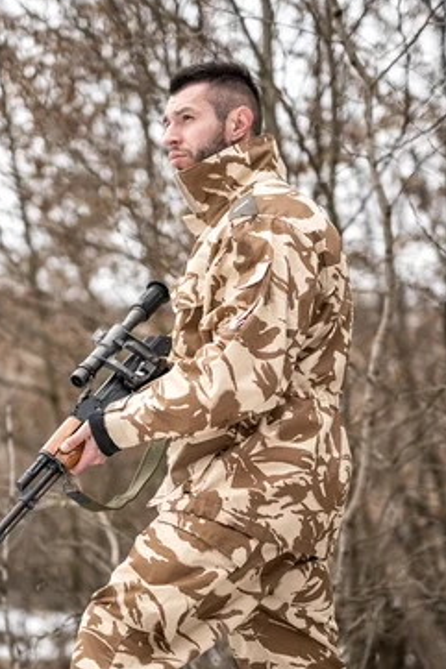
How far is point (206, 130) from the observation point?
2.82m

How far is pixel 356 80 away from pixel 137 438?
2.54 m

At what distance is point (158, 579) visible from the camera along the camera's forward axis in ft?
8.01

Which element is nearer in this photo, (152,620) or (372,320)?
(152,620)

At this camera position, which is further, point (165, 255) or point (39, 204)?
point (39, 204)

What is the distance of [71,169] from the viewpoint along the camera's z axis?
584 centimetres

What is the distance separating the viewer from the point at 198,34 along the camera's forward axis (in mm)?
4445

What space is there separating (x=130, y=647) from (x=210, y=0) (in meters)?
3.03

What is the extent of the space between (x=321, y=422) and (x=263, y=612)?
1.75 ft

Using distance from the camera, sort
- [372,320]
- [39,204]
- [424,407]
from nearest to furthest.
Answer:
[424,407] → [39,204] → [372,320]

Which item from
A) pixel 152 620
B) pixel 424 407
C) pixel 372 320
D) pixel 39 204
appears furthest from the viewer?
pixel 372 320

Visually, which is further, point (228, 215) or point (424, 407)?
point (424, 407)

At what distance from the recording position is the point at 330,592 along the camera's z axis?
2739 millimetres

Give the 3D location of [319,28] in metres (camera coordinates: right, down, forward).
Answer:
(0.38, -1.21, 4.25)

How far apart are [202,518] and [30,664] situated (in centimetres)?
289

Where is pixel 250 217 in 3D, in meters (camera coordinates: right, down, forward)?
(0.07, -0.28, 2.56)

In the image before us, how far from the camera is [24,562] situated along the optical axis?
5419mm

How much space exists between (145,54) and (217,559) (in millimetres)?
3089

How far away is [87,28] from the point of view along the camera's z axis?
497cm

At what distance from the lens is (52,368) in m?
7.29

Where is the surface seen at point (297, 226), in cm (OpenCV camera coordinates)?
(18, -26, 258)

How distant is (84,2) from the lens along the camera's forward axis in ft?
16.3

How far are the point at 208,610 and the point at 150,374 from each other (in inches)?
26.6
